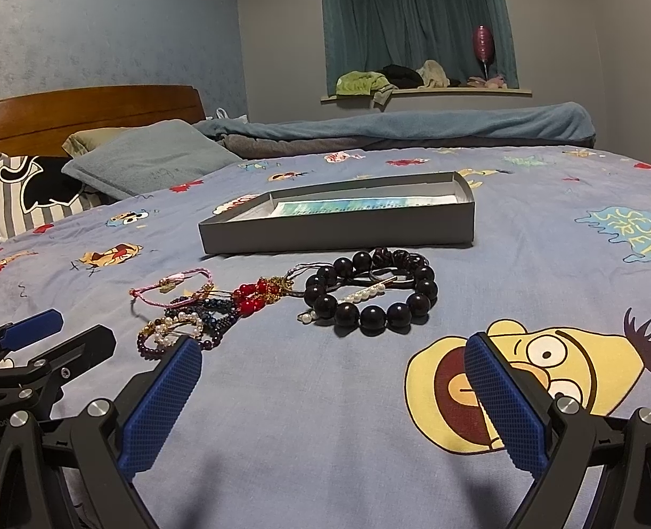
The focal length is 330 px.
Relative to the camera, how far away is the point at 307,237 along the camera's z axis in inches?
12.32

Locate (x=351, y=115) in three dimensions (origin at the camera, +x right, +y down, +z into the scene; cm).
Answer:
(20.1, -114.4, 233.5)

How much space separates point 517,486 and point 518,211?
32.1 cm

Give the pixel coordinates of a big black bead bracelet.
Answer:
[373,296]

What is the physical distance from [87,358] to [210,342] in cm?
8.6

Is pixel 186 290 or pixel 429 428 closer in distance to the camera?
pixel 429 428

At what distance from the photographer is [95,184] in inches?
33.11

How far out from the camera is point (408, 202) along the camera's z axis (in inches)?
16.85

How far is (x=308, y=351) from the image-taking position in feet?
0.577

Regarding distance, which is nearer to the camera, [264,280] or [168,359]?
[168,359]

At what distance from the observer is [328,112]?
2.376m

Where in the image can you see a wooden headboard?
(50, 123)

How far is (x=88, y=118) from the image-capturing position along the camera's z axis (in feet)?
3.526

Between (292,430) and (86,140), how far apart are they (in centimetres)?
140.1

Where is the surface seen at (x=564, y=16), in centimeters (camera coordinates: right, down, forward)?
(180.4, -183.4, 140.9)

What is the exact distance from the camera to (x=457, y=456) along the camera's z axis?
105 millimetres

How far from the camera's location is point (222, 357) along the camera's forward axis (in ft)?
0.610

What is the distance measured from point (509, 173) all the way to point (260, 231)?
51.8cm

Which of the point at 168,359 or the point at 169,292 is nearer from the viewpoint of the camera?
the point at 168,359

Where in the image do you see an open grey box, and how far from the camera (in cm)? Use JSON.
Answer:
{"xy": [339, 224], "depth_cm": 29.8}
